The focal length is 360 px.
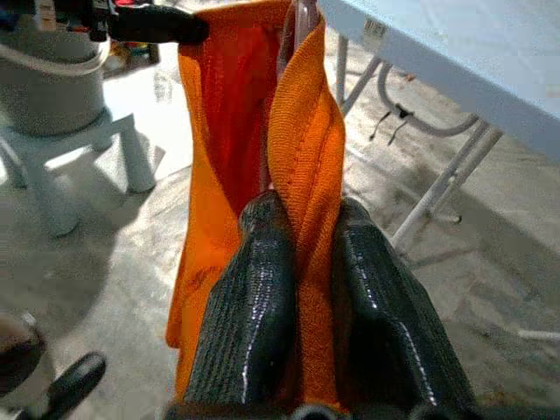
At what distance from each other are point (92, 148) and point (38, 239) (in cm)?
35.4

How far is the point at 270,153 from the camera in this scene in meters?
0.080

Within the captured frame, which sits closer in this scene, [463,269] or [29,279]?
[29,279]

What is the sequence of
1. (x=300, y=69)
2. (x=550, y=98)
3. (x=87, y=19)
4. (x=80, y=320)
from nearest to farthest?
1. (x=300, y=69)
2. (x=87, y=19)
3. (x=550, y=98)
4. (x=80, y=320)

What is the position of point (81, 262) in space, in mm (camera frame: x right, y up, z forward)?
(-525, -147, 937)

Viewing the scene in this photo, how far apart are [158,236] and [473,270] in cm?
97.8

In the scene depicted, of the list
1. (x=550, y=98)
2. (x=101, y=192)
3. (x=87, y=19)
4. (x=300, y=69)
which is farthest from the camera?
(x=101, y=192)

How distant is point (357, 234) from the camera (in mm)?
69

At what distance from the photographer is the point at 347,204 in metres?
0.081

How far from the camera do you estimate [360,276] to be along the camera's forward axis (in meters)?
0.062

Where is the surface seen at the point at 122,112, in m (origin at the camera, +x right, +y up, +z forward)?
(-0.410, 0.247, 0.924)

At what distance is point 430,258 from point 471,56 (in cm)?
81.8

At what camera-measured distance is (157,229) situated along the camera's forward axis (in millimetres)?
1030

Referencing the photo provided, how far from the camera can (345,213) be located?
0.077 m

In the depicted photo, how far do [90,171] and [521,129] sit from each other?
1122 millimetres

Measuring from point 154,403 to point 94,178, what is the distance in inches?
26.86

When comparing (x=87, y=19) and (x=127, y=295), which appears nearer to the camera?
(x=87, y=19)

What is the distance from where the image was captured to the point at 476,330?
0.993 m

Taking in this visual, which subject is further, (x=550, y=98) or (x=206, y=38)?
(x=550, y=98)

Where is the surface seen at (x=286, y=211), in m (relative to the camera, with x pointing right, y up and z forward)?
(0.001, -0.001, 0.076)

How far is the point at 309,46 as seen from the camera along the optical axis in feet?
0.283

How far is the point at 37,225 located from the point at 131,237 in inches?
10.07

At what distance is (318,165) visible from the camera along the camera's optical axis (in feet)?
0.260
